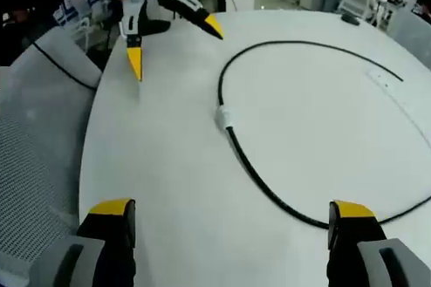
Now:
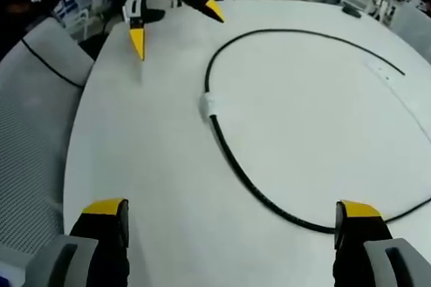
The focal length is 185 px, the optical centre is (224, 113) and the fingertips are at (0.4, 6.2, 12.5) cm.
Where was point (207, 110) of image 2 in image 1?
[223, 121]
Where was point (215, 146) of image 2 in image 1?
[232, 156]
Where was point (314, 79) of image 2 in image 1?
[316, 90]
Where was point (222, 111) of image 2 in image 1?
[236, 122]
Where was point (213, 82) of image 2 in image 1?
[226, 94]
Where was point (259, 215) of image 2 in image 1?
[269, 215]
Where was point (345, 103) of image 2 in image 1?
[346, 111]
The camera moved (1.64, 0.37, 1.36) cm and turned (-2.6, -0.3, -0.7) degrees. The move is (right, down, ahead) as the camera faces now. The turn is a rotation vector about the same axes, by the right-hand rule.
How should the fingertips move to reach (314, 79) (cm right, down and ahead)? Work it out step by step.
Match in image 1: (316, 90)
Lens distortion: too large to triangulate
Depth by eye: about 27.2 cm
Right of the camera: about 14.7 cm
Down from the camera: about -5.4 cm
Offset = (right, down, depth) - fingertips = (14.7, -5.4, 27.2) - (0.4, 6.2, 12.5) = (14.3, -11.6, 14.7) cm
If I closed now, would that point be between the fingertips? no
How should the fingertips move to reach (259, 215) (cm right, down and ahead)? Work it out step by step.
Match in image 1: (269, 215)
Lens distortion: too large to triangulate
Depth by eye: about 14.6 cm
Right of the camera: about 3.2 cm
Down from the camera: about 9.1 cm
Offset = (right, down, depth) - fingertips = (3.2, 9.1, 14.6) - (0.4, 6.2, 12.5) = (2.8, 2.9, 2.1) cm
If I closed now, would that point be between the fingertips? no
